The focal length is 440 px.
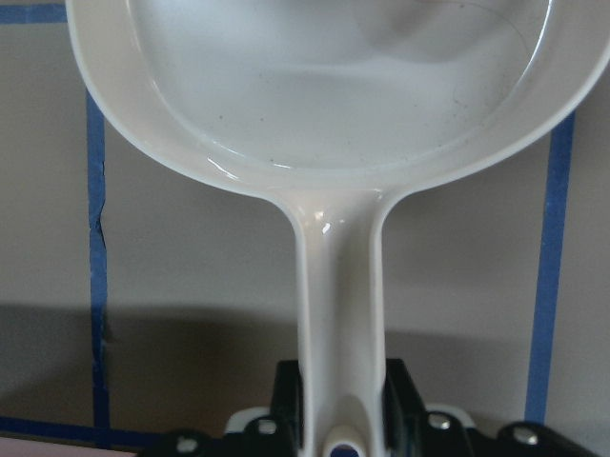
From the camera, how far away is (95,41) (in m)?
0.18

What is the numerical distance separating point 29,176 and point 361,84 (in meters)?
0.19

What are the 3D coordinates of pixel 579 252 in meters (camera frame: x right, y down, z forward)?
(0.134, 0.012, 0.217)

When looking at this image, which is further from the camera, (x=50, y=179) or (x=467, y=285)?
(x=50, y=179)

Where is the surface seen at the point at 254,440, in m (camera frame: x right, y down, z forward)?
(-0.013, 0.052, 0.108)

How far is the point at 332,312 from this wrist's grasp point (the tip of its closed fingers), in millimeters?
27

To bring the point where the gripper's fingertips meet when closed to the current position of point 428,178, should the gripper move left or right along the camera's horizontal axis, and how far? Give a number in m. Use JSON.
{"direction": "right", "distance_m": 0.033}

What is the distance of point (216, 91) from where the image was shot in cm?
21.8

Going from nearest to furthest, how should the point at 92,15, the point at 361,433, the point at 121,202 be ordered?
1. the point at 361,433
2. the point at 92,15
3. the point at 121,202

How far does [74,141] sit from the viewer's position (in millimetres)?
244

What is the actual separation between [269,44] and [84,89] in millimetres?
107

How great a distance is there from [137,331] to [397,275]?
14.9 cm

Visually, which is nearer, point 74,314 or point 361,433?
point 361,433

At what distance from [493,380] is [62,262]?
244 millimetres

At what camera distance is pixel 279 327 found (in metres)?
0.24

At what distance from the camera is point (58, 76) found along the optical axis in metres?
0.24

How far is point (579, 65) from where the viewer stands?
0.546ft

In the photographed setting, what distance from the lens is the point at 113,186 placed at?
244 millimetres

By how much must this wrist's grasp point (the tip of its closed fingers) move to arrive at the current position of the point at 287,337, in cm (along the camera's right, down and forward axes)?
(-2.2, 0.2, 8.0)

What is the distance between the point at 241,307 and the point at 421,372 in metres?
0.10

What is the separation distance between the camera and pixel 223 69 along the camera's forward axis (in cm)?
21.7

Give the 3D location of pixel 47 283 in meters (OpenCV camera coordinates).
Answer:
(-0.150, 0.032, 0.255)

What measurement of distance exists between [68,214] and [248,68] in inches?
5.17

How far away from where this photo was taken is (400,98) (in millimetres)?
215

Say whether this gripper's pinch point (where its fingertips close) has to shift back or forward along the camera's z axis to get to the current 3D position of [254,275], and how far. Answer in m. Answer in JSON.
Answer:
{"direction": "forward", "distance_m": 0.079}

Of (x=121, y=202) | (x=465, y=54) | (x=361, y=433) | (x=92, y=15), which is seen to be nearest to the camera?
(x=361, y=433)

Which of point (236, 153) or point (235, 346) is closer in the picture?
point (236, 153)
